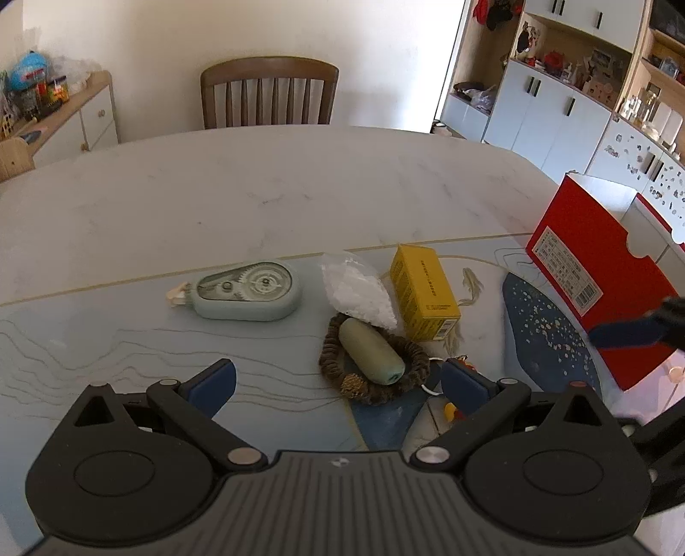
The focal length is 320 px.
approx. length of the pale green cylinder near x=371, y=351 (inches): 2.1
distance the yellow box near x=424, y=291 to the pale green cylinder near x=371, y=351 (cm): 6.0
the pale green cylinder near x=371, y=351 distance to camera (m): 0.193
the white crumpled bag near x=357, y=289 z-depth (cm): 21.6
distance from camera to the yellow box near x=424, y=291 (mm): 220
